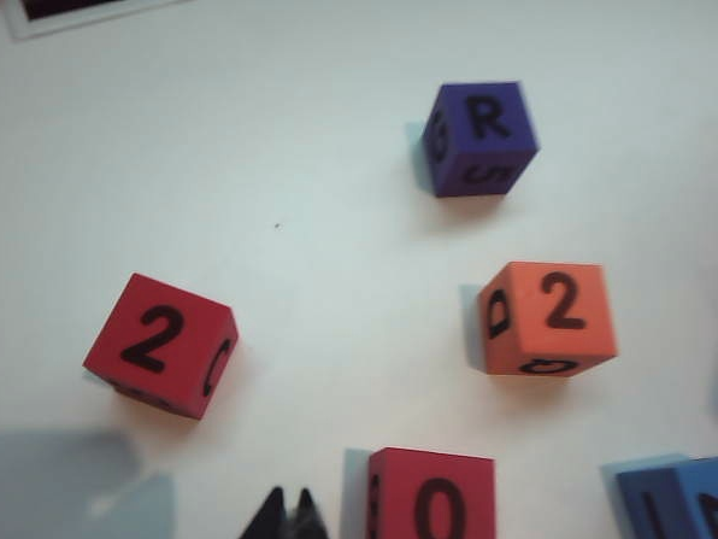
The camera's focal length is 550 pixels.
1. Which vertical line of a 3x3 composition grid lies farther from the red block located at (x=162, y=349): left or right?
Right.
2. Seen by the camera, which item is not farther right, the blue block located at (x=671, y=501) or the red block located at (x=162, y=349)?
The red block.
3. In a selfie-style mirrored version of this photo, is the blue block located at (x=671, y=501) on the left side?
Yes.
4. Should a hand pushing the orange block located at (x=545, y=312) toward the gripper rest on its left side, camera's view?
No.
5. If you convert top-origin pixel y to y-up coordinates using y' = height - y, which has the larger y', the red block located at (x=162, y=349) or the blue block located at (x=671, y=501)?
The red block.
